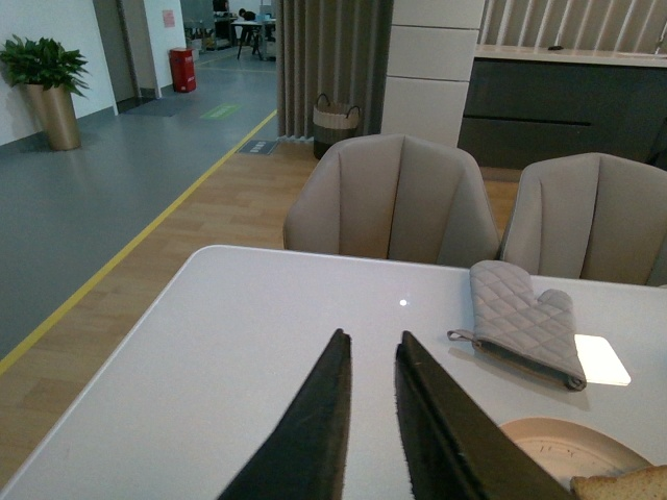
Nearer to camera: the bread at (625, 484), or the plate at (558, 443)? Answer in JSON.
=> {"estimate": "bread"}
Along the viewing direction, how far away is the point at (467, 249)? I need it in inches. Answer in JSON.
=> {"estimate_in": 33.9}
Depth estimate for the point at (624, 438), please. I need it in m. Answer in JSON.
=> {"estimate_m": 0.483}
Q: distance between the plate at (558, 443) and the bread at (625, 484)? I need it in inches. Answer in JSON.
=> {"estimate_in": 2.8}
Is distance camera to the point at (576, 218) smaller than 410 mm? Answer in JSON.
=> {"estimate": false}
